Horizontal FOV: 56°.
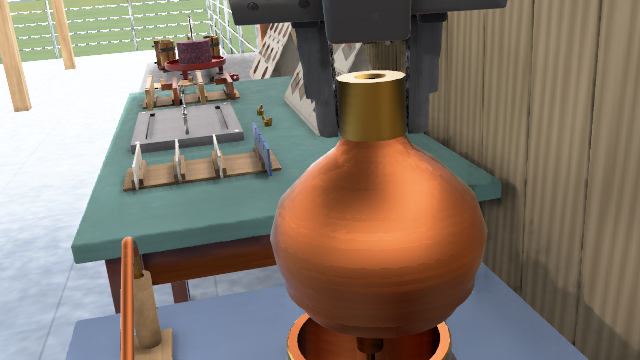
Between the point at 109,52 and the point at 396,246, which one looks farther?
the point at 109,52

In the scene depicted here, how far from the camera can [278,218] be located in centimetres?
32.4

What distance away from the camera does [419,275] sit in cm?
28.6

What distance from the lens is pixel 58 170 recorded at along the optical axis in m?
4.063

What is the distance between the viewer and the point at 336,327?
318 millimetres

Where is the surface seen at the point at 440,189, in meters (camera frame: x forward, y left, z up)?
(0.305, -0.060, -0.005)

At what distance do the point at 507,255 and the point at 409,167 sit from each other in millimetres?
759

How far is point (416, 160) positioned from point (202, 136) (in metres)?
0.994

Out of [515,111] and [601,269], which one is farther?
[515,111]

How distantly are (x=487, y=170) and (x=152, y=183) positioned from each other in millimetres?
569

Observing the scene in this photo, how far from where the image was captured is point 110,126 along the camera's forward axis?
17.094 ft

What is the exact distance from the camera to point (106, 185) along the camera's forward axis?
41.68 inches

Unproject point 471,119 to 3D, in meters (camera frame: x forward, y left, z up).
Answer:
(1.066, -0.266, 0.106)

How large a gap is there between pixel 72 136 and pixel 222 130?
4096 mm

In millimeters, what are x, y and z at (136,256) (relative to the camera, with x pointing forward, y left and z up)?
(676, 204, -85)

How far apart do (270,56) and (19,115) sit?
466.5 cm

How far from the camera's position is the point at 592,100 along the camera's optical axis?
74.0 centimetres

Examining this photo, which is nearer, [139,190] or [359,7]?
[359,7]

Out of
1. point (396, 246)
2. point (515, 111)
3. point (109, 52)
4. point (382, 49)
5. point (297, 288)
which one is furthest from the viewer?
point (109, 52)

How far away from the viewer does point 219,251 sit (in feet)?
3.004

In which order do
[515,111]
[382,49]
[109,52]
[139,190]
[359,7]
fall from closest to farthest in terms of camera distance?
[359,7] < [515,111] < [139,190] < [382,49] < [109,52]

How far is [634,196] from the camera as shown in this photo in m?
0.689

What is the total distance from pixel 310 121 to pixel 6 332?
1538mm
